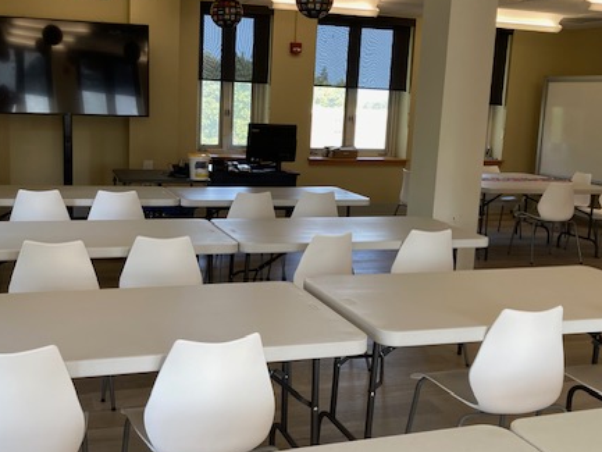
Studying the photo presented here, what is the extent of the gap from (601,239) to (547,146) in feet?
7.66

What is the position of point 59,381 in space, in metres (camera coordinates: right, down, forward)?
(-0.67, 0.43, 2.03)

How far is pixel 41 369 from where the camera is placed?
1.99 metres

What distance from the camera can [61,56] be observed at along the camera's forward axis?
8.28 metres

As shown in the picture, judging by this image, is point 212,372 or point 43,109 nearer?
point 212,372

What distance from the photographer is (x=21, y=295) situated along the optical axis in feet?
9.48

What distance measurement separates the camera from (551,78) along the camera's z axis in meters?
11.3

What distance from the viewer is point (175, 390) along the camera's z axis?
214 cm

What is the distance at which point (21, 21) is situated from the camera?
26.6 feet

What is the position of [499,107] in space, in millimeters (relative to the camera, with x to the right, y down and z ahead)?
(3094, -1842, 11571)

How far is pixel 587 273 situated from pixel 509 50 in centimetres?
823

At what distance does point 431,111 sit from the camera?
6155 mm

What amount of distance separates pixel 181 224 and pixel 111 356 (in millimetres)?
2370

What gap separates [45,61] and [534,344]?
7.02 metres

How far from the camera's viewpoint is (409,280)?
3522 mm

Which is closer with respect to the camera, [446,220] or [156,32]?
[446,220]

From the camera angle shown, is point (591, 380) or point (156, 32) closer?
point (591, 380)

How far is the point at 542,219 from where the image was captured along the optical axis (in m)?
8.18

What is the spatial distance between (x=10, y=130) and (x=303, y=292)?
22.2 feet

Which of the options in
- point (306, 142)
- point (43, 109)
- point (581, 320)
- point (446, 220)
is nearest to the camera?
point (581, 320)

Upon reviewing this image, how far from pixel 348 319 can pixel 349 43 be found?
26.8 feet

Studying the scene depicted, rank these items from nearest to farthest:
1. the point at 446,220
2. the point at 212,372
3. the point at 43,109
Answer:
the point at 212,372 → the point at 446,220 → the point at 43,109

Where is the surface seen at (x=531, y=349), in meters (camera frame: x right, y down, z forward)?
(0.85, 0.46, 2.74)
